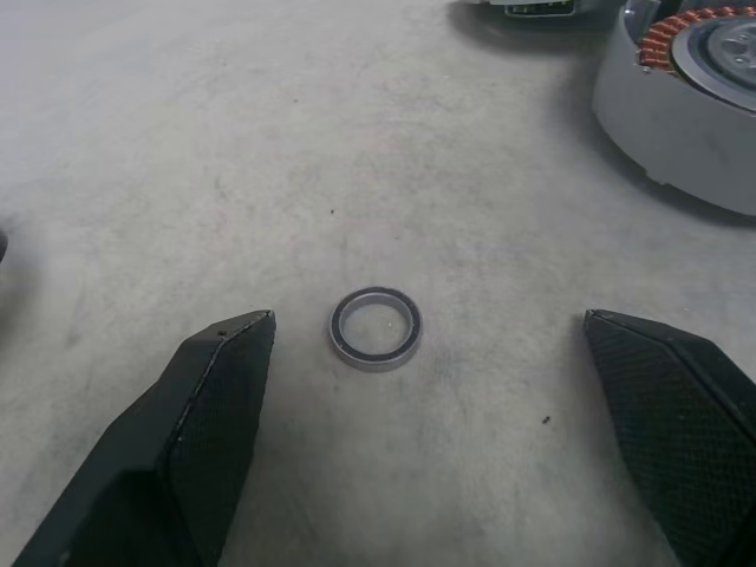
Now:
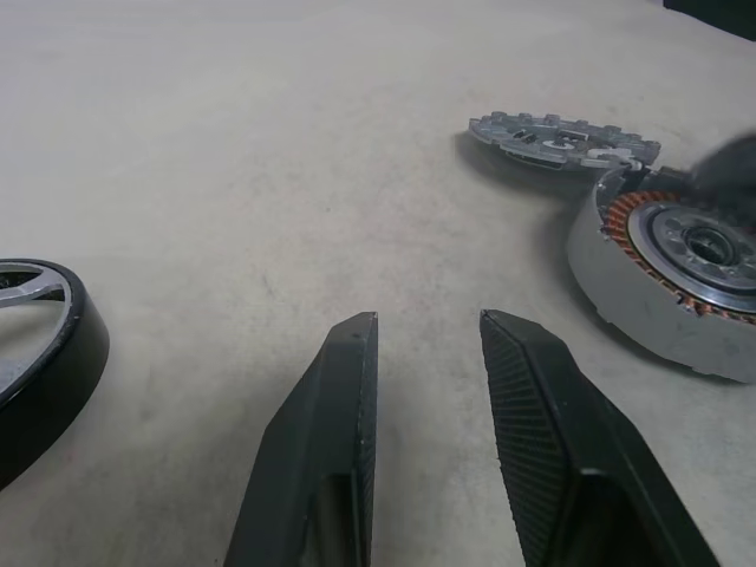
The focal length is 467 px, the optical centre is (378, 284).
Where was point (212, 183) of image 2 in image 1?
[164, 91]
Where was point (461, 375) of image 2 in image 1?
[454, 262]
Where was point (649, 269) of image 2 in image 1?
[703, 101]
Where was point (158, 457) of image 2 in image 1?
[82, 385]
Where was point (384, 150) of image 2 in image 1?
[365, 31]
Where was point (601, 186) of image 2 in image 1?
[629, 12]
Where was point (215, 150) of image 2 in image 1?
[170, 57]
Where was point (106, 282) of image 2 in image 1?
[40, 205]
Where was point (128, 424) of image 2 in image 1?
[51, 352]
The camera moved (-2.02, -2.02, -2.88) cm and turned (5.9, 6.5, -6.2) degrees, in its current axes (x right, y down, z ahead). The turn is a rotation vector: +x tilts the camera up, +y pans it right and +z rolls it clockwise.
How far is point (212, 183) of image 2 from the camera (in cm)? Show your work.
Match in image 1: (164, 91)
Lens distortion: small
Without the rotation = (164, 91) rotated by (-5.9, -6.5, 6.2) degrees = (127, 111)
Disparity in x = 127 − 212 = -85 px
Pixels from centre = 127 − 378 = -251 px
Depth = (focal length × move right − pixels from centre × move ahead) ÷ disparity = (467 × (-2.02) − (-251) × (-2.88)) ÷ (-85) = (-943.34 − 722.88) ÷ (-85) = -1666.22 ÷ (-85) = 19.6 cm
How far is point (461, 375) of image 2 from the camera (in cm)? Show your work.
Match in image 1: (454, 262)
Lens distortion: small
Without the rotation = (454, 262) rotated by (-5.9, -6.5, 6.2) degrees = (400, 315)
Disparity in x = 400 − 461 = -61 px
Pixels from centre = 400 − 378 = 22 px
Depth = (focal length × move right − pixels from centre × move ahead) ÷ disparity = (467 × (-2.02) − 22 × (-2.88)) ÷ (-61) = (-943.34 − (-63.36)) ÷ (-61) = -879.98 ÷ (-61) = 14.4 cm
